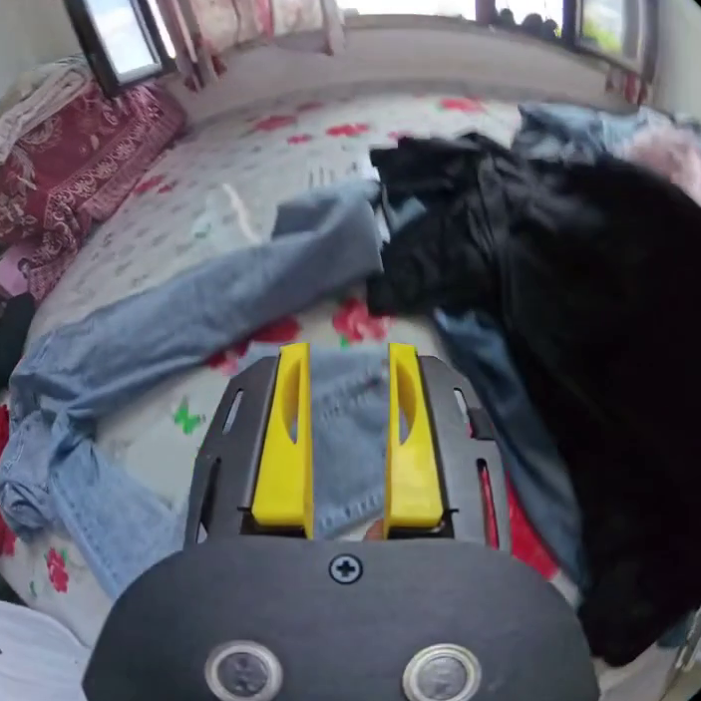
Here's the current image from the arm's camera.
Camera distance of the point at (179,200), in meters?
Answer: ~0.615 m
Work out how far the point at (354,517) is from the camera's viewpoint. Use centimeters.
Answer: ~23.6 cm
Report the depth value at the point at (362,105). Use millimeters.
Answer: ~849 mm
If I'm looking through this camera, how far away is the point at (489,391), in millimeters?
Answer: ~263 mm
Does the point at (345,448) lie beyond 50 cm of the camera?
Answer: no
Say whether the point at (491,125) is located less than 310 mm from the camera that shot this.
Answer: no
